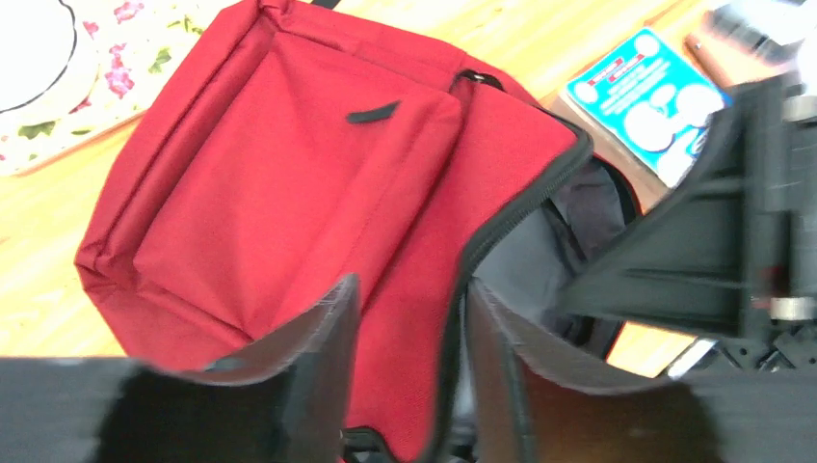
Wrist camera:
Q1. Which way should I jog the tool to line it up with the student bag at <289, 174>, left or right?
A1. left

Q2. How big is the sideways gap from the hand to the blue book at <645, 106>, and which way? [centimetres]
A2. 21.6 cm to the right

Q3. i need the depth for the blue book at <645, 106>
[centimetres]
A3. roughly 38.8 cm

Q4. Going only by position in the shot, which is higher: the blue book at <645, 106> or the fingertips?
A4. the blue book at <645, 106>

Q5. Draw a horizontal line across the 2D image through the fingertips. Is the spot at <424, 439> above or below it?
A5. below

